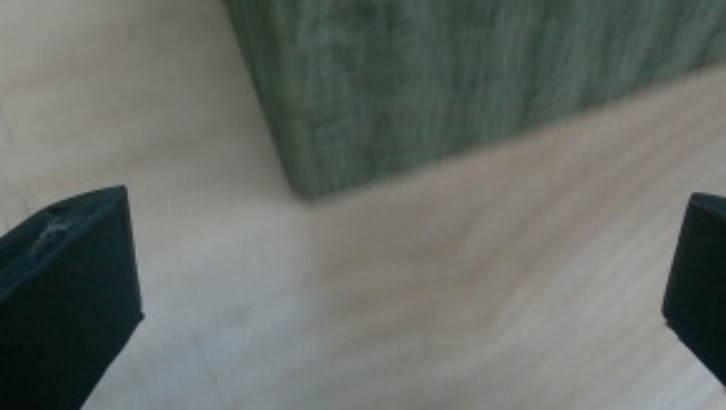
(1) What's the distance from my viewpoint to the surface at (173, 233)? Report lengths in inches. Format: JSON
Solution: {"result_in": 7.2}
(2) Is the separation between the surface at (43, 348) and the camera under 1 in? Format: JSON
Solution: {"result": false}
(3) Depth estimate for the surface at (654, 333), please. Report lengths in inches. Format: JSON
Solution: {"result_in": 6.6}
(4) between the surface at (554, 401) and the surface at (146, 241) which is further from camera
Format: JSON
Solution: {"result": "surface at (146, 241)"}
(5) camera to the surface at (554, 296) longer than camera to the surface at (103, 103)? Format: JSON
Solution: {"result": false}
